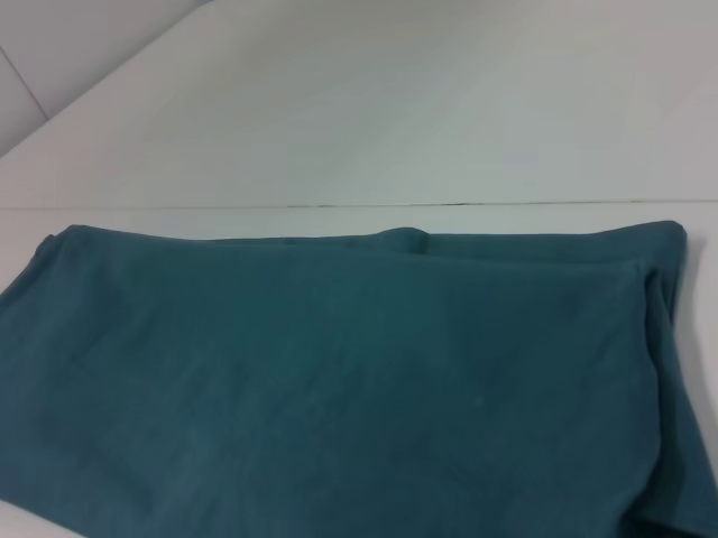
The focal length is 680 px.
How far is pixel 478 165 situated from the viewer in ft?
1.664

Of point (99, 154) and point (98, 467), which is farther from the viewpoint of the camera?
point (99, 154)

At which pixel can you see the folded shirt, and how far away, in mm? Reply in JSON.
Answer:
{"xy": [338, 382], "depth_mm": 374}

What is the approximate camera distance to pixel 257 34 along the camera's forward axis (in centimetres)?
97.3

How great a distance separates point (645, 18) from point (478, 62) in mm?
148

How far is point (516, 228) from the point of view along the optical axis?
0.434 m

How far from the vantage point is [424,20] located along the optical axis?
78.6cm

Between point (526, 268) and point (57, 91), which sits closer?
point (526, 268)

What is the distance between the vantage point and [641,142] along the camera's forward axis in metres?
0.460

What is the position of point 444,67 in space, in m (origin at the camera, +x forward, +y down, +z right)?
(0.665, -0.199, 0.077)

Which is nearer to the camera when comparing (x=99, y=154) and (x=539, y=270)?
(x=539, y=270)

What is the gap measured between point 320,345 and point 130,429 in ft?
0.400

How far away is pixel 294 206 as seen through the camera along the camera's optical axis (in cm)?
55.4

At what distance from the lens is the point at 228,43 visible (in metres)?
0.989

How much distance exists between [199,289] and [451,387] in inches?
9.27

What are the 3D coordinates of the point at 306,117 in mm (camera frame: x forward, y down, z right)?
(690, -156, -59)

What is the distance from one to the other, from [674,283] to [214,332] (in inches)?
11.06

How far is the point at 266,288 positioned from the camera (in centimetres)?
47.3
